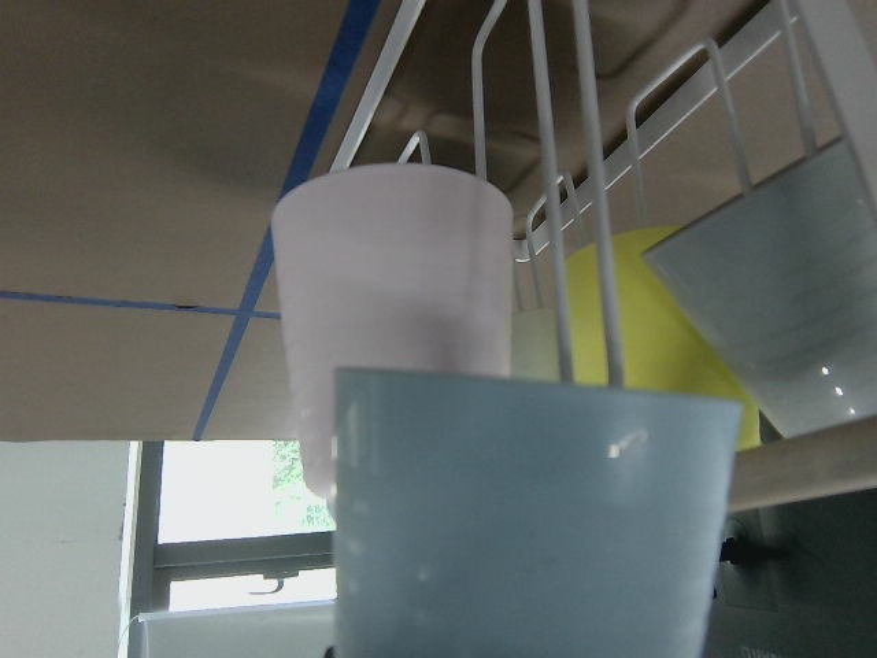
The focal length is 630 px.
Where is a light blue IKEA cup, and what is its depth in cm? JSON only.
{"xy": [522, 517], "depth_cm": 9.0}
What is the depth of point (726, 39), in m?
0.242
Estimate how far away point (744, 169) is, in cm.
18.9
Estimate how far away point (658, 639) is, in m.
0.094
